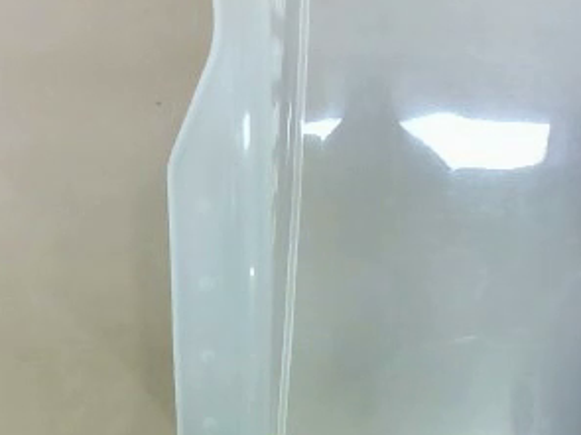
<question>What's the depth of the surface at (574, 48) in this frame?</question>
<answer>0.169 meters</answer>
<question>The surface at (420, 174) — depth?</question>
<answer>0.175 meters</answer>
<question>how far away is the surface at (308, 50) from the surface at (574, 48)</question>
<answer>0.068 meters</answer>
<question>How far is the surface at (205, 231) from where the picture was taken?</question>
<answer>0.092 meters</answer>
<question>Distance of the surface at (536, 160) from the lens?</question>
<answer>0.176 meters</answer>
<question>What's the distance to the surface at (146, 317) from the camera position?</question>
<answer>0.190 meters</answer>
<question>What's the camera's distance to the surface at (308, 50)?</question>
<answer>0.168 meters</answer>
